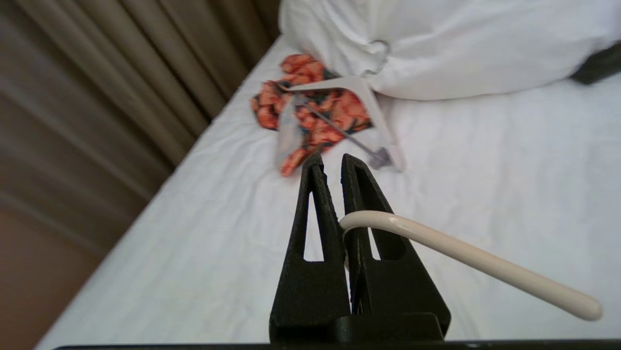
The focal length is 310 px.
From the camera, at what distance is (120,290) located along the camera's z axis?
0.735 meters

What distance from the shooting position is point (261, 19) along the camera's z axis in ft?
5.777

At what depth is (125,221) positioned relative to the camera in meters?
1.476

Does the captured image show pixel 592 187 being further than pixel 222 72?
No

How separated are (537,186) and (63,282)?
1682 millimetres

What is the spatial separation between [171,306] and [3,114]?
1.035m

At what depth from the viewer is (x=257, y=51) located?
5.781 ft

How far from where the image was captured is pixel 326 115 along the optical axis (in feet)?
2.640

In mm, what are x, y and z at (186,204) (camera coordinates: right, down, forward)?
(-339, 76, 837)

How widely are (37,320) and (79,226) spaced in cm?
38.6

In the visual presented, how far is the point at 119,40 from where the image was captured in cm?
126.3

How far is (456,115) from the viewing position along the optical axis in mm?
689

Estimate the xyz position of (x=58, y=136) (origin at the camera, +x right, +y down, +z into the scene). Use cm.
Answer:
(-100.9, -16.1, 123.0)

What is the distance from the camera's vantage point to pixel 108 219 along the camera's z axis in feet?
4.641

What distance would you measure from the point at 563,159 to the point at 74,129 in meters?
1.605

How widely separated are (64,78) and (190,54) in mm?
518

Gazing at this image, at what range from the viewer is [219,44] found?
63.77 inches

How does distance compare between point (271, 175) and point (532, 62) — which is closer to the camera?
point (532, 62)

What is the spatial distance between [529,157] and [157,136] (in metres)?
1.407

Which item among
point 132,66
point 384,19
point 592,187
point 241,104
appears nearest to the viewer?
point 592,187

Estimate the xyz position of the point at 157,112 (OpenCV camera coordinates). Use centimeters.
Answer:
(-70.1, -29.3, 140.7)

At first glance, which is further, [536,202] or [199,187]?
[199,187]

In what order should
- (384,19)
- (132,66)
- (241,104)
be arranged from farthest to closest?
1. (132,66)
2. (241,104)
3. (384,19)
